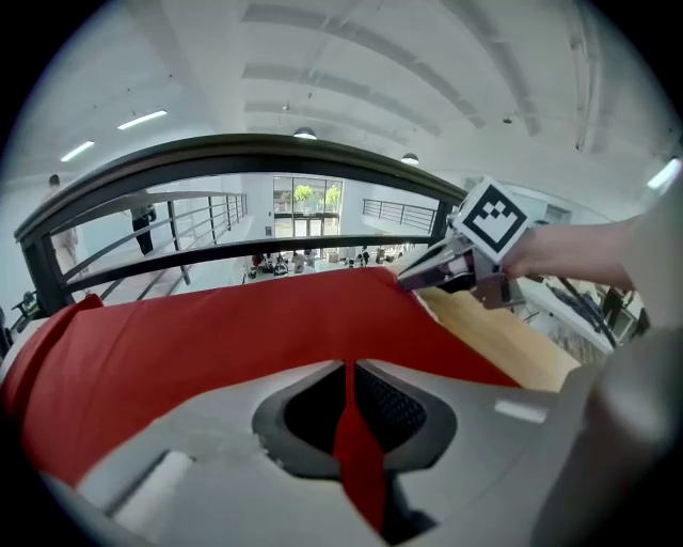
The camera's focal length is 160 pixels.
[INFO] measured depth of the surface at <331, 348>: 16 cm
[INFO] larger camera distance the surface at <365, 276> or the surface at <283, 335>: the surface at <365, 276>
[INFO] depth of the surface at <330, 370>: 9 cm
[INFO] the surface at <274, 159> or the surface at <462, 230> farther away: the surface at <274, 159>
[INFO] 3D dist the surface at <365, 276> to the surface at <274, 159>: 30 cm
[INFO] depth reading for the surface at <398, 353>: 16 cm
